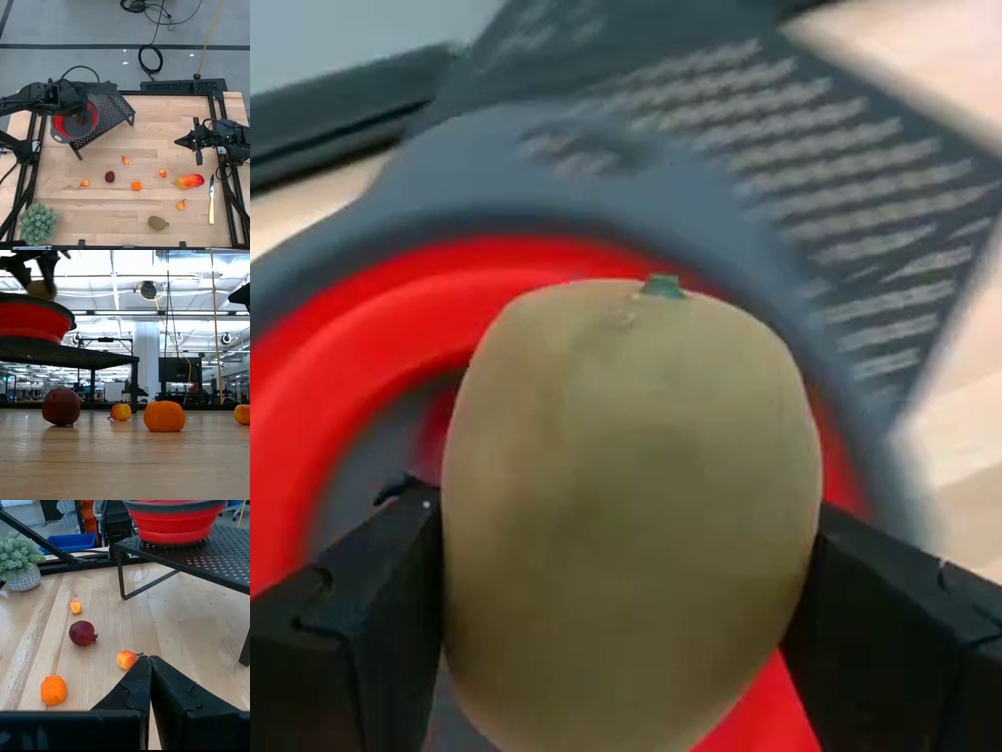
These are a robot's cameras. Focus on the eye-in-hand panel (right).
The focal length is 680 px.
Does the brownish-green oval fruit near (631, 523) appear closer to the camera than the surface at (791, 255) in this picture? yep
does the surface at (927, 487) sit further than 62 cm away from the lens nope
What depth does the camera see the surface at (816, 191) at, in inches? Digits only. 10.7
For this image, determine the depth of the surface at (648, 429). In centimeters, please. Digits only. 7.5
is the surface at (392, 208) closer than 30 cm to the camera yep
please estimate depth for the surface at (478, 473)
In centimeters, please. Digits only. 7.9
